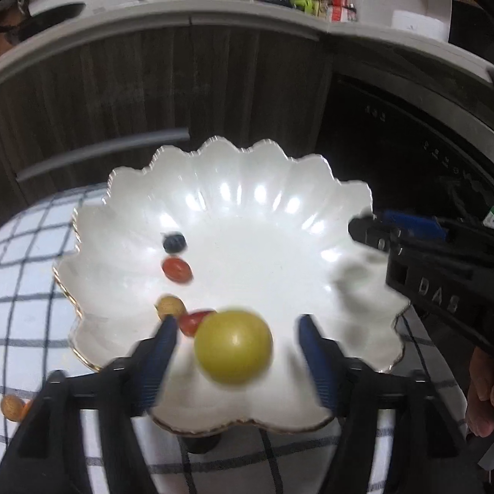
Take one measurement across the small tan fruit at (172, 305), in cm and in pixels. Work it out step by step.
Physical span ≈ 2.1 cm
Edge pixels: (157, 311), (183, 302)
Span in the image = √((183 − 157)² + (311 − 302)²) = 28 px
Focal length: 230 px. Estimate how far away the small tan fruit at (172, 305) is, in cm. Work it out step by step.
Distance from the camera = focal length × physical span / span in the image = 230 × 2.1 / 28 = 17.2 cm
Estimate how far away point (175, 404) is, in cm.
10.3
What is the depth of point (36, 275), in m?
0.19
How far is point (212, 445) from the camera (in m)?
0.12
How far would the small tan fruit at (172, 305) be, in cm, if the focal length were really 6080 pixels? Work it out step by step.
Distance from the camera = focal length × physical span / span in the image = 6080 × 2.1 / 28 = 456.0 cm
